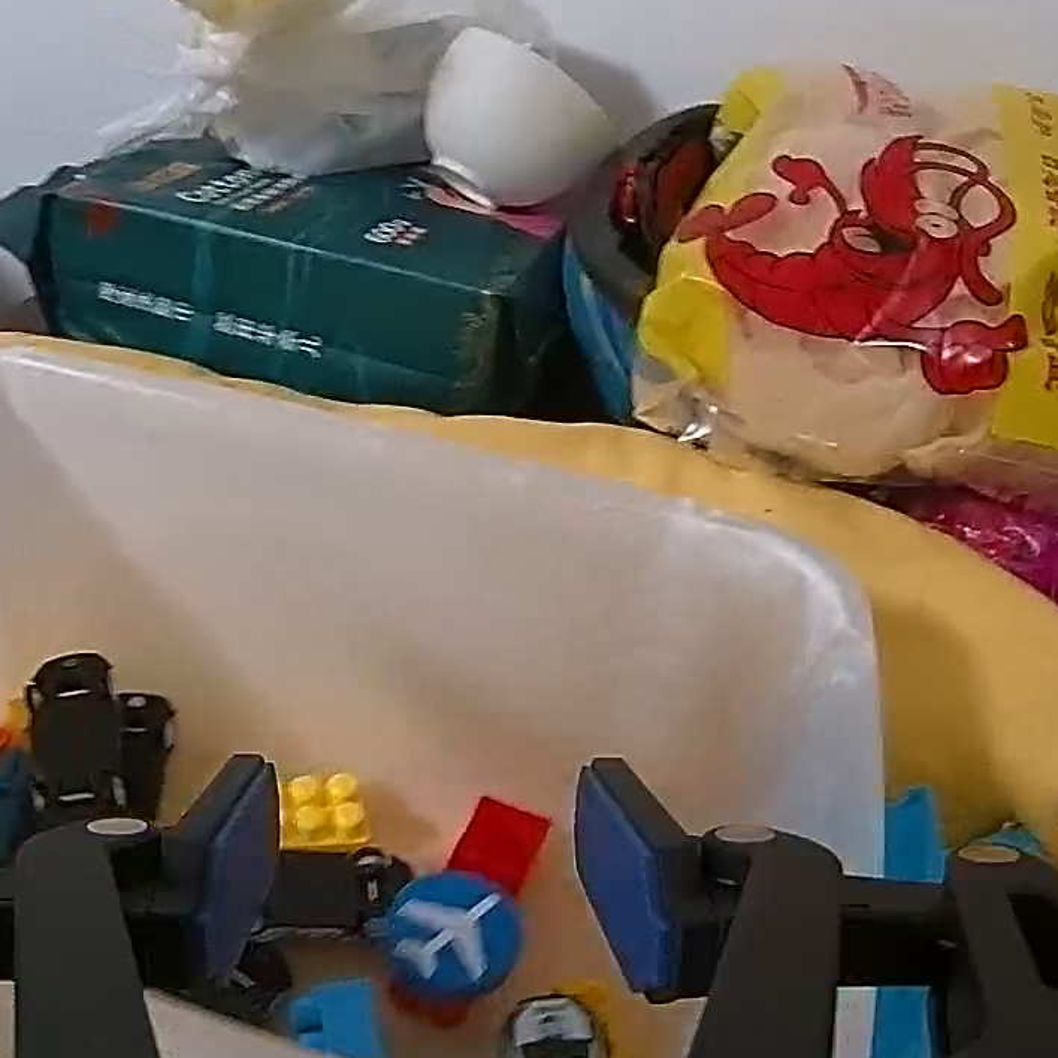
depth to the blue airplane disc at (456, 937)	11.8 in.
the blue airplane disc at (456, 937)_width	1.6 in.
